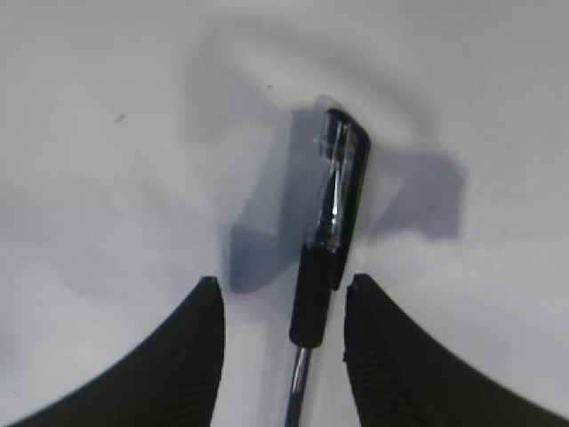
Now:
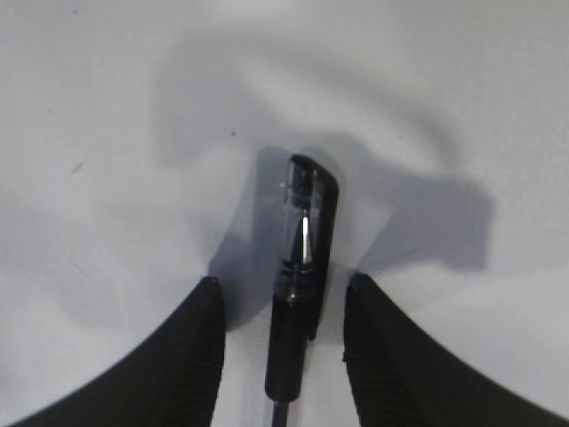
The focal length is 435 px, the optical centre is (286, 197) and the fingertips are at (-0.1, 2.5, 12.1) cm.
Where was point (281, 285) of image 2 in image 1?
[311, 235]
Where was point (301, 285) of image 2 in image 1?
[330, 234]
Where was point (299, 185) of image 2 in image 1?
[334, 136]
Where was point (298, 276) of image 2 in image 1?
[328, 225]
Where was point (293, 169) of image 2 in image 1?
[329, 121]
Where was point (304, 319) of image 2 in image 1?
[330, 268]
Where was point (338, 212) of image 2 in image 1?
[368, 167]
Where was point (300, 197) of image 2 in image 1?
[335, 148]
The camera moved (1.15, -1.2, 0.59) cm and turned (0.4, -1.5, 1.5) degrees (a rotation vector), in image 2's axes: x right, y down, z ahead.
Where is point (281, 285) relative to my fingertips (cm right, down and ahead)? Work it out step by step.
In image 1: (311, 235)
Lens distortion: small
With the camera's turn undone = (311, 235) rotated by (-0.4, 1.5, -1.5) degrees = (323, 237)
Disparity in y = 237 - 285 = -48 px
Pixels from centre = 237 - 197 = 40 px
Depth = (focal length * move down - pixels from centre * move ahead) / disparity = (435 * (-1.2) - 40 * 0.59) / (-48) = (-522 - 23.6) / (-48) = -545.6 / (-48) = 11.4 cm
Right of the camera = (x - centre x) * depth / focal length = (281 - 286) * 11.4 / 435 = -0.1 cm
Down from the camera = (y - centre y) * depth / focal length = (285 - 197) * 11.4 / 435 = 2.3 cm
From the fingertips = (right, down, depth) - fingertips = (-0.1, 2.3, 11.4) - (-0.1, 2.5, 12.1) = (0.0, -0.2, -0.7) cm
Would closing now pinch that exact spot? yes
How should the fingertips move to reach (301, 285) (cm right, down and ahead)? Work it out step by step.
In image 1: (330, 234)
Lens distortion: small
With the camera's turn undone = (330, 234) rotated by (-0.4, 1.5, -1.5) degrees = (343, 236)
Disparity in y = 236 - 285 = -49 px
Pixels from centre = 236 - 197 = 39 px
Depth = (focal length * move down - pixels from centre * move ahead) / disparity = (435 * (-1.2) - 39 * 0.59) / (-49) = (-522 - 23.01) / (-49) = -545.01 / (-49) = 11.1 cm
Right of the camera = (x - centre x) * depth / focal length = (301 - 286) * 11.1 / 435 = 0.4 cm
Down from the camera = (y - centre y) * depth / focal length = (285 - 197) * 11.1 / 435 = 2.2 cm
From the fingertips = (right, down, depth) - fingertips = (0.4, 2.2, 11.1) - (-0.1, 2.5, 12.1) = (0.5, -0.3, -1.0) cm
Would closing now pinch that exact spot? yes
